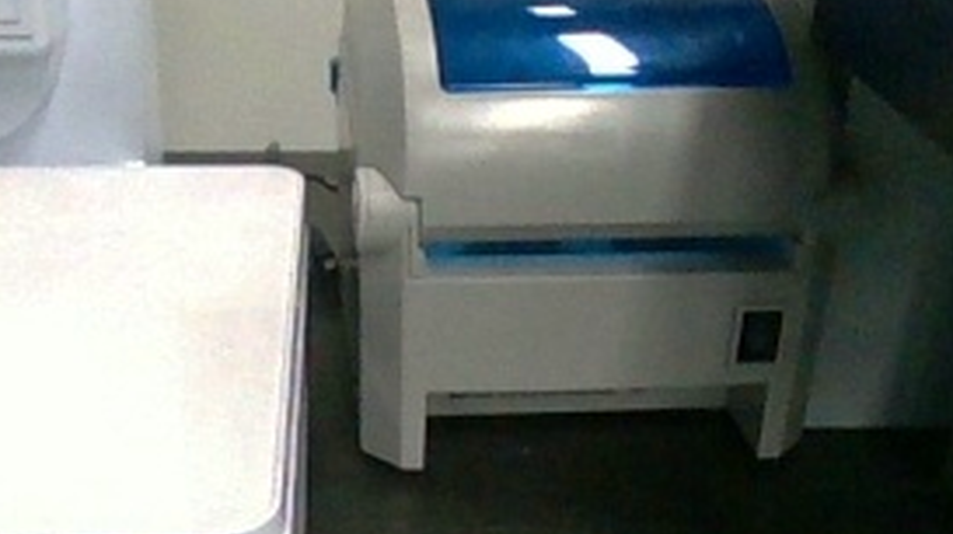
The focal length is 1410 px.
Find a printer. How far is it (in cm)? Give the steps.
Pixel: (584, 193)
Edge pixels: (351, 212), (825, 198)
Apparent span = sqrt((825 - 351)^2 + (212 - 198)^2) = 474 px
True span ≈ 16.9 cm
Distance = focal length * true span / apparent span = 1410 * 16.9 / 474 = 50.3 cm
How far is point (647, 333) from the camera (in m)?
0.52
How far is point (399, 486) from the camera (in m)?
0.55
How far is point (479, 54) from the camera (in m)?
0.49
